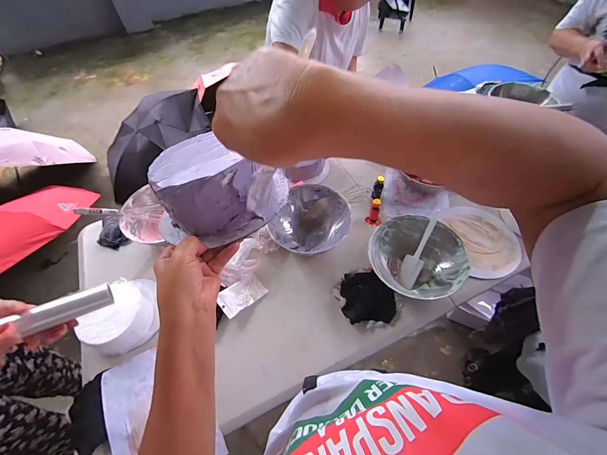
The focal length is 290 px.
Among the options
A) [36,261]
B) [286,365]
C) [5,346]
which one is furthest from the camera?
[36,261]

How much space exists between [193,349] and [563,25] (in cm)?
180.9

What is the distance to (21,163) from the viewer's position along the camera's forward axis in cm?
175.4

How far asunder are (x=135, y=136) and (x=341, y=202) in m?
1.811

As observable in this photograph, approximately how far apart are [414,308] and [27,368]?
112.2 centimetres

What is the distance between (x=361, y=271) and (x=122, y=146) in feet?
6.721

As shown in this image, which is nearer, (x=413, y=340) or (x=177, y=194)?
(x=177, y=194)

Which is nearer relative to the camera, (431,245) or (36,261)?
(431,245)

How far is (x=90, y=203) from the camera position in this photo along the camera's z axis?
1.807 metres

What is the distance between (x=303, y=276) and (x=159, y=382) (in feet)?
1.832

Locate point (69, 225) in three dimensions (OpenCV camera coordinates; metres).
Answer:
(-1.283, -0.009, 1.598)

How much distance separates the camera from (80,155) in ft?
6.847

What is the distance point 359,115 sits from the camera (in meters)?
0.178

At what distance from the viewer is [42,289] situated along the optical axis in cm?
180.3

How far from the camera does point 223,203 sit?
36.2 centimetres

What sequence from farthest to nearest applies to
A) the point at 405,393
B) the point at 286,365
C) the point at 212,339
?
the point at 286,365
the point at 212,339
the point at 405,393

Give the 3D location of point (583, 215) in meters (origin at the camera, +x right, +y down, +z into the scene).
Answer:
(0.191, -0.008, 0.200)

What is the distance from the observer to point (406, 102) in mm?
183

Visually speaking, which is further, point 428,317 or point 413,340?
point 413,340

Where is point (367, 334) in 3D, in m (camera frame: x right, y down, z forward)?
(0.165, 0.273, 0.746)

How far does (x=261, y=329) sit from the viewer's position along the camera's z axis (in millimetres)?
750

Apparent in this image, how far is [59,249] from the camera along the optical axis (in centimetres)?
190.0

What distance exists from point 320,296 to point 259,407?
30.1 cm
